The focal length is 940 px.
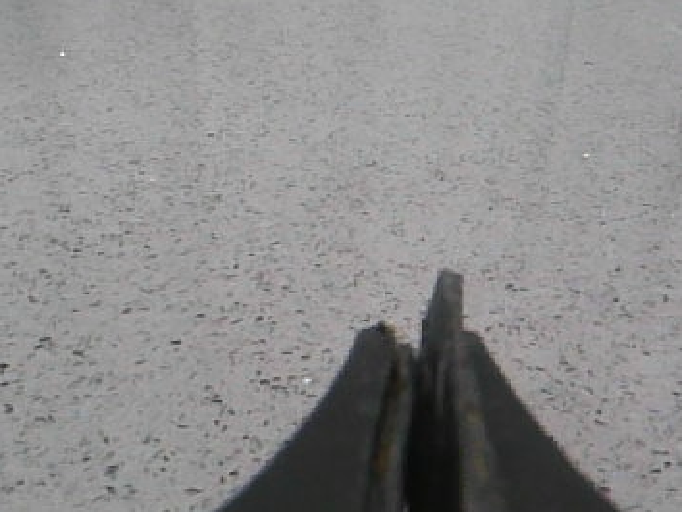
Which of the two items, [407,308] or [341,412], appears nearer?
[341,412]

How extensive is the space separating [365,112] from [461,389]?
32.8cm

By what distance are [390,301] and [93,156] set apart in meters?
0.14

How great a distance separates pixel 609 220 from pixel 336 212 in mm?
100

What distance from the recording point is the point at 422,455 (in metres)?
0.11

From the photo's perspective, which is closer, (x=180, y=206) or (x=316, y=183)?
(x=180, y=206)

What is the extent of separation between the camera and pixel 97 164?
36.0 cm

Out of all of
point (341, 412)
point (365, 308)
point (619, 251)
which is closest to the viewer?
point (341, 412)

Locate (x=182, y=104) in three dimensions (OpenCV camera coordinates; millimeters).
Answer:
(-69, -66, 416)

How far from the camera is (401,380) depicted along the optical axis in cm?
11.2

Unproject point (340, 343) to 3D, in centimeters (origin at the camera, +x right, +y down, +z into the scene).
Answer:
(0.0, 2.4, 26.6)

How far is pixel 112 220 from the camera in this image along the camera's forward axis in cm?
32.2

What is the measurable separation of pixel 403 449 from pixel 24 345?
17.9cm

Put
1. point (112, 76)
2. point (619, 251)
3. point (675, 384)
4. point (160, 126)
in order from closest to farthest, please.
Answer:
1. point (675, 384)
2. point (619, 251)
3. point (160, 126)
4. point (112, 76)

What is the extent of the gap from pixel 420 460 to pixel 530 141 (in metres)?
0.31

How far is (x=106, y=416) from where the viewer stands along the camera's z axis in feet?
0.78

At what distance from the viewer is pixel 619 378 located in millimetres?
256

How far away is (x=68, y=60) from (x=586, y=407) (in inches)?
12.42

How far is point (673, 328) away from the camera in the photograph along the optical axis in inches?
10.96

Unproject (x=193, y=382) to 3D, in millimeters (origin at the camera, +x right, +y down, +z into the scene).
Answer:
(-37, 32, 249)

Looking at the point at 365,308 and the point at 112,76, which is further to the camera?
the point at 112,76

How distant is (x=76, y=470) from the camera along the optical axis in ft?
0.73

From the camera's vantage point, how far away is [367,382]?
0.10 m
